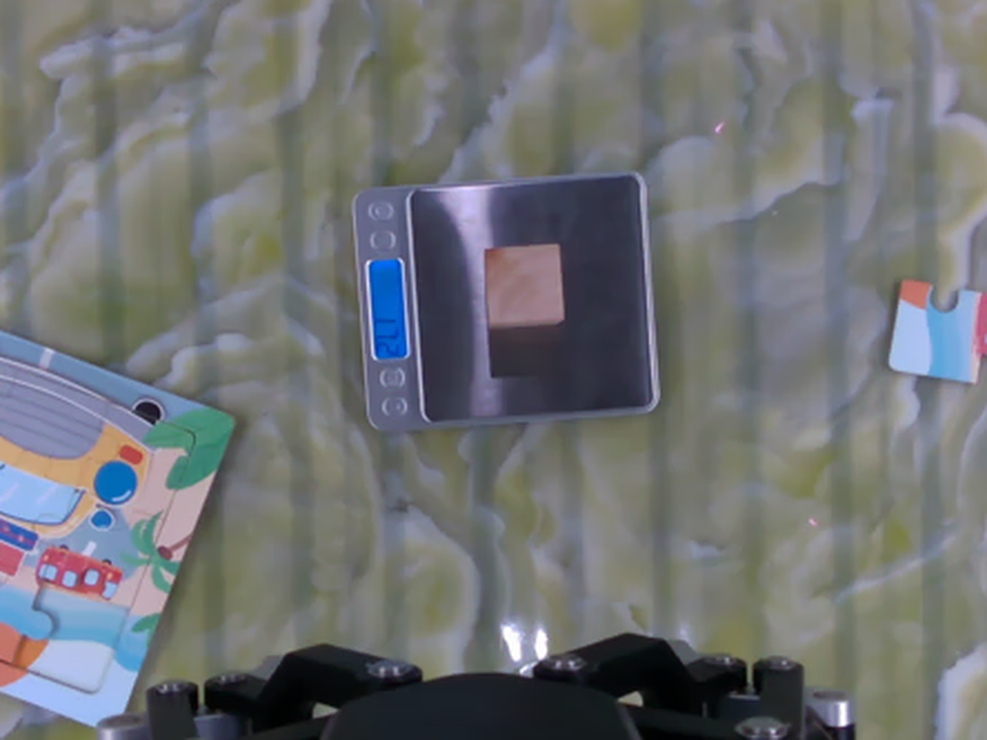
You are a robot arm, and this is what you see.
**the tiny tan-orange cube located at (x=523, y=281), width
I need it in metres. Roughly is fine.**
~0.03 m

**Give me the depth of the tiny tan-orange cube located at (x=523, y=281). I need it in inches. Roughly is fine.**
~16 in

